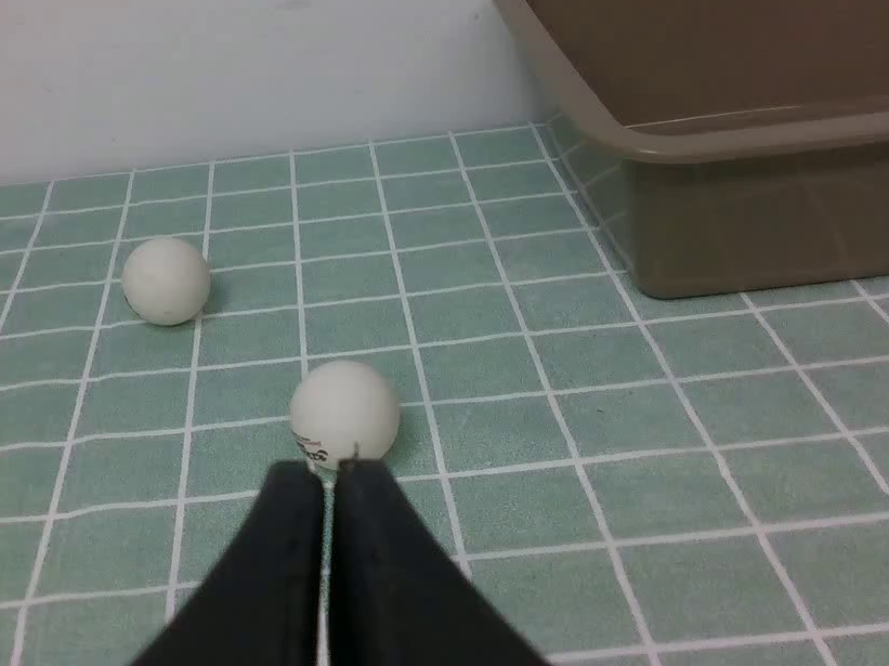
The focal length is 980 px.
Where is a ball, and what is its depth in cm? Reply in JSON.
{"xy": [342, 409], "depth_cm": 33.8}
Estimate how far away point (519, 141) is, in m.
0.564
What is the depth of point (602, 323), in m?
0.416
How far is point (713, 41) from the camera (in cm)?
54.2
